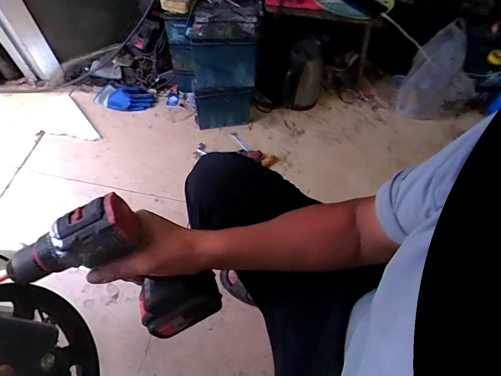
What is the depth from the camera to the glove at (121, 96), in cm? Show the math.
Edge pixels: (94, 97), (156, 99)
Real size across the line of sight ≈ 22.4 cm
Size in the image = √((156 - 94)² + (99 - 97)²) = 62 px
Focal length ≈ 330 px
Distance = focal length · real size / size in the image = 330 · 22.4 / 62 = 119.2 cm
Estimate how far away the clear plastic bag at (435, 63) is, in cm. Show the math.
Edge pixels: (460, 19), (399, 113)
Real size across the line of sight ≈ 40.2 cm
Size in the image = √((460 - 399)² + (113 - 19)²) = 112 px
Distance = focal length · real size / size in the image = 330 · 40.2 / 112 = 118.4 cm
